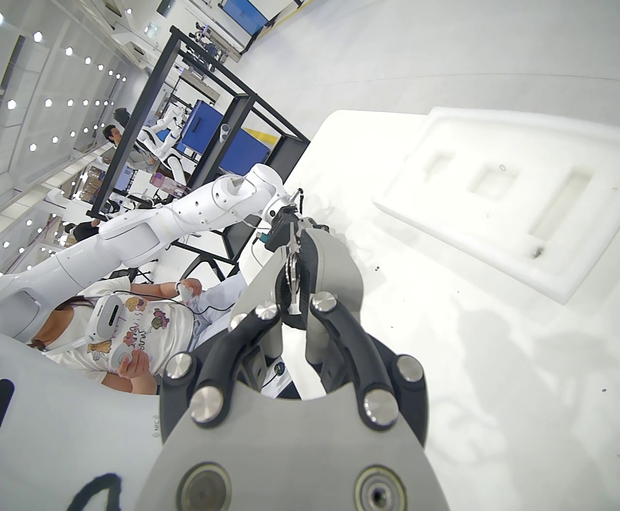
The white worktop at x=460, y=362 is how far from the camera (m)? Leave out the unit. -> 0.291
In this image, is point x=480, y=398 over 0.2 m away from the camera? -> yep
how much behind point x=428, y=170 is point x=238, y=144
I need it in m. Leave out the unit. -> 1.913
I'm wondering how far point x=238, y=144 is from the white worktop at x=460, y=362. I need it in m. Leave out the unit. -> 2.464
What's the distance to point x=388, y=267 from the camera position (m)? Leave out the unit. -> 0.413
Which lies at the greater depth: point x=497, y=69 or point x=505, y=373? -> point x=497, y=69
Along the viewing direction, how far away is point x=393, y=298 (m)? Leave out the unit. -> 0.389
In the actual world, point x=428, y=170 is how far from point x=505, y=373 (m)? Leave out the unit. -> 0.315
